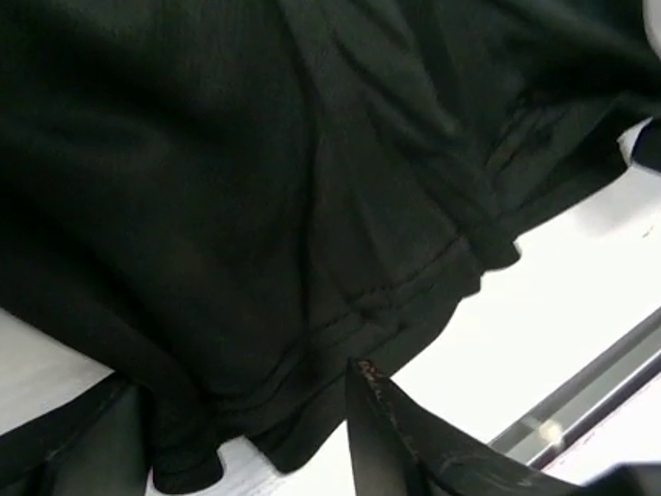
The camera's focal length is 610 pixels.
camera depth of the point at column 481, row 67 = 0.17 m
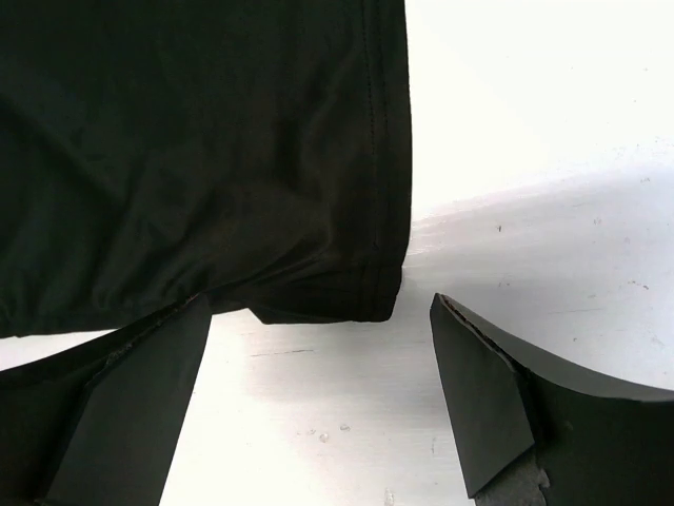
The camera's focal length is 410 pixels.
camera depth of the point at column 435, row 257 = 0.20 m
